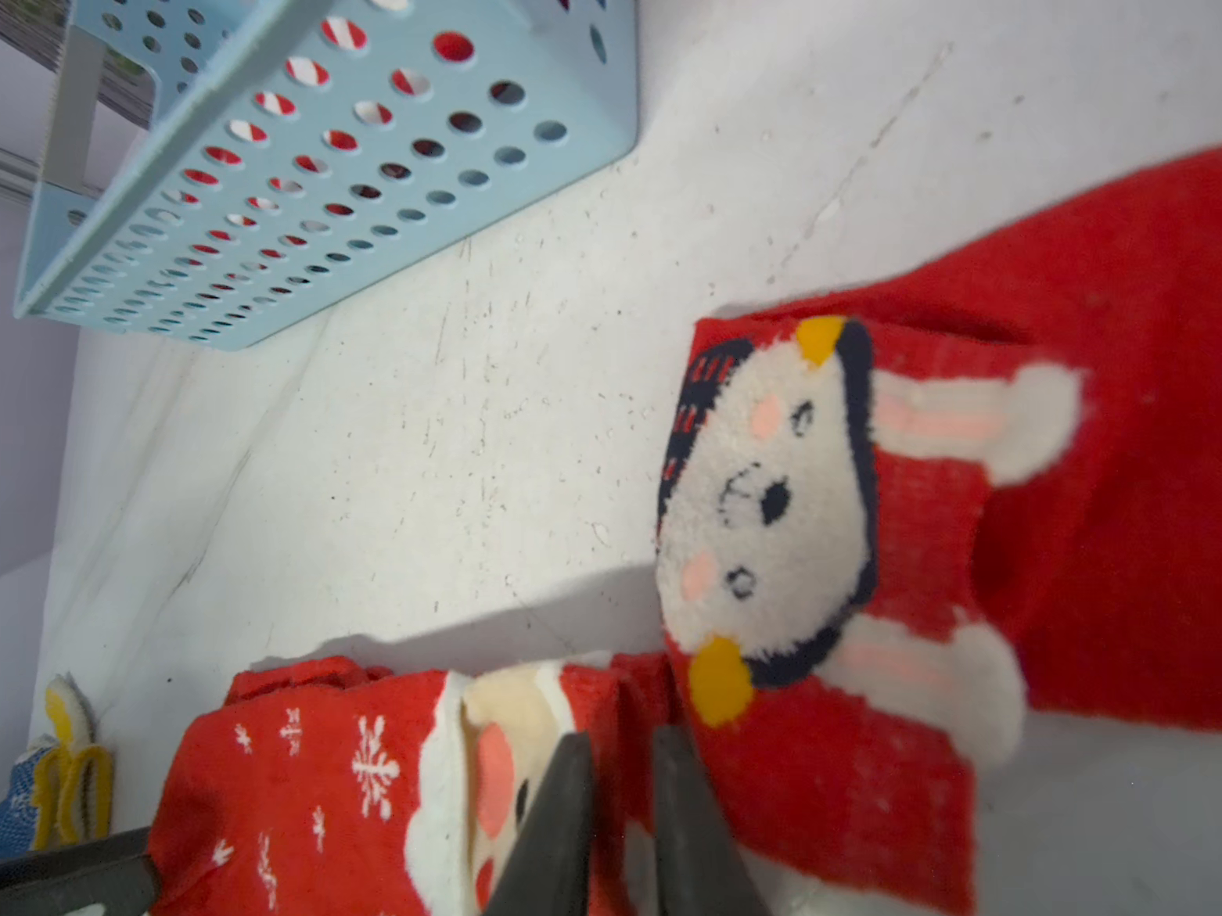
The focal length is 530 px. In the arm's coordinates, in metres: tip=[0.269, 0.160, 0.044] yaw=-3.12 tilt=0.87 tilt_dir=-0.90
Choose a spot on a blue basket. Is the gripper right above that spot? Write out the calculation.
Blue basket: at (357, 128)
Going straight down, the gripper lands at: (619, 760)
Offset right in the image ~ -0.063 m
Offset up in the image ~ 0.134 m
Image right, in the arm's axes = (cos(yaw), sin(yaw)) = (cos(-3.12), sin(-3.12)) = (-1.000, -0.022)
Image up, in the arm's axes = (-sin(yaw), cos(yaw)) = (0.022, -1.000)
Move = offset right * image right + offset up * image up = -0.063 * (-1.000, -0.022) + 0.134 * (0.022, -1.000) = (0.066, -0.133) m
New position = tip + move = (0.269, 0.160) + (0.066, -0.133) = (0.335, 0.027) m
Distance to move = sqrt(0.066**2 + (-0.133)**2) = 0.148 m
Lined up (within 0.02 m)? 0.148 >= 0.02, so no
